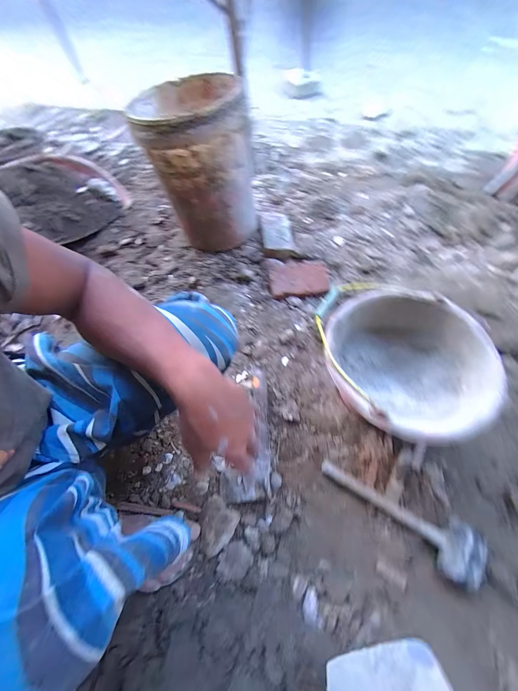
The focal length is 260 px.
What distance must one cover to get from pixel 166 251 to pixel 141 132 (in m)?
0.374

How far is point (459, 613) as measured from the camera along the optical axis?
436mm

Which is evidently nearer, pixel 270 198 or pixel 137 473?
pixel 137 473

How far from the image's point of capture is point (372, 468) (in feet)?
1.804

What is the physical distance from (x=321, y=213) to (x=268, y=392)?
76.4 cm

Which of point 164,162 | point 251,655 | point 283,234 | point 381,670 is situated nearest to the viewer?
point 381,670

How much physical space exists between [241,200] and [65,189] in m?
0.701

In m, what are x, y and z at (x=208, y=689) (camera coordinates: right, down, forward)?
(-0.075, 0.509, 0.379)

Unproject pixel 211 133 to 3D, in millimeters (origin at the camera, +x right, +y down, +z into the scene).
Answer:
(-113, -512, 617)

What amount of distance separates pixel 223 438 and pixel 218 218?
71.4 centimetres

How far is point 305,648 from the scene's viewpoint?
41.2 centimetres

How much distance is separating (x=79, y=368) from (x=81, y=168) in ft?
3.516

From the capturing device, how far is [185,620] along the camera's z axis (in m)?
0.436

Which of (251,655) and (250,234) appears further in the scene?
(250,234)

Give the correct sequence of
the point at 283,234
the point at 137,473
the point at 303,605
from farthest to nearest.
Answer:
the point at 283,234
the point at 137,473
the point at 303,605

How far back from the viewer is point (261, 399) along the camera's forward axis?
2.019 ft

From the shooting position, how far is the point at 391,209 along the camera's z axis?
98.9 cm

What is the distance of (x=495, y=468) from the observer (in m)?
0.529

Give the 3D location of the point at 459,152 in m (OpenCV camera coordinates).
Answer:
(1.089, -1.048, 1.389)

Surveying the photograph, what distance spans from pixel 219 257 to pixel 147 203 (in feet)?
1.649

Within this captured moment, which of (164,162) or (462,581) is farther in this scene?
(164,162)

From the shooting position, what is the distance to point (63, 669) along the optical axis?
0.155m

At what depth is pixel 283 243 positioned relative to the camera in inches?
34.95
